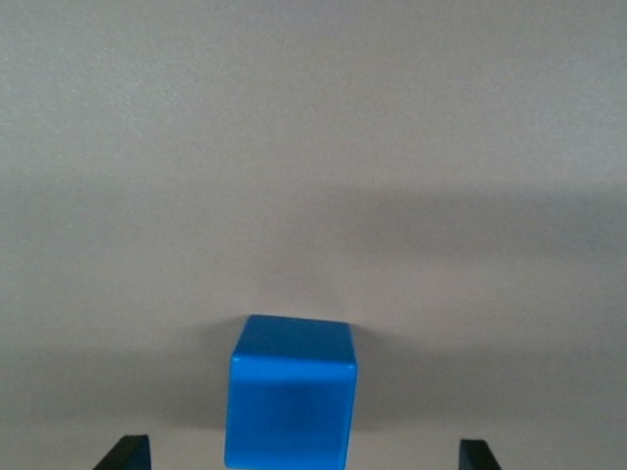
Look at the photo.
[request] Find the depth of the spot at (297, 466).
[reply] 20.5 centimetres
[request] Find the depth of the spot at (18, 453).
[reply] 25.6 centimetres
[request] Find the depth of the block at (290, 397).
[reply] 20.2 centimetres
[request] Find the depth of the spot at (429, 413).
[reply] 25.3 centimetres
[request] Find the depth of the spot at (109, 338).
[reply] 24.7 centimetres
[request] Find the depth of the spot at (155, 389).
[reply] 25.1 centimetres
